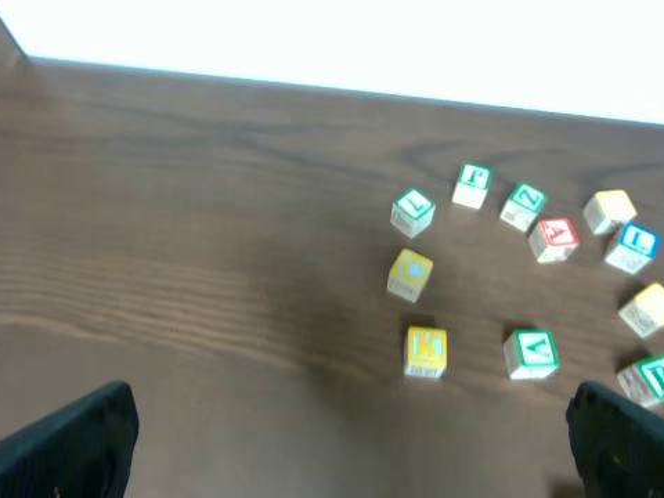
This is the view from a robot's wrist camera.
- Seen from the camera, which is farther off, the surface at (127, 401) or the surface at (603, 352)?
- The surface at (603, 352)
- From where this photo was taken, how far away is the surface at (468, 435)?
- Roughly 344 millimeters
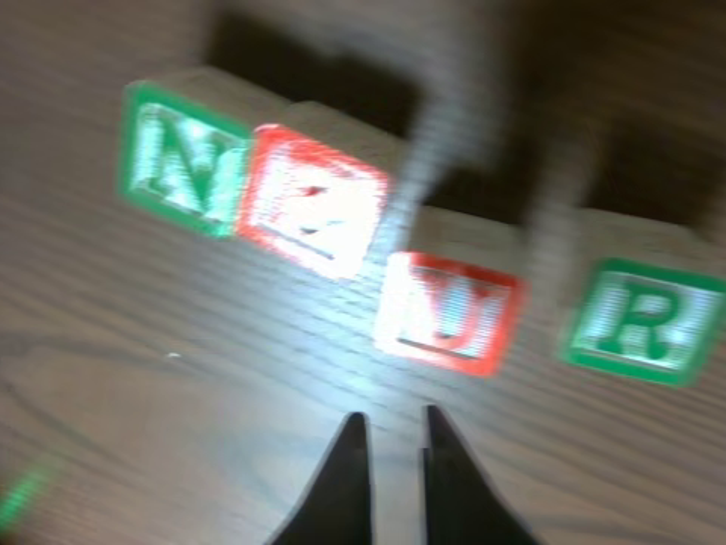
- Seen from the camera, which is farther off, the surface at (171, 362) or the surface at (229, 515)?
- The surface at (229, 515)
- From where this photo was taken, how far away is the surface at (65, 177)?
- Roughly 160 millimeters
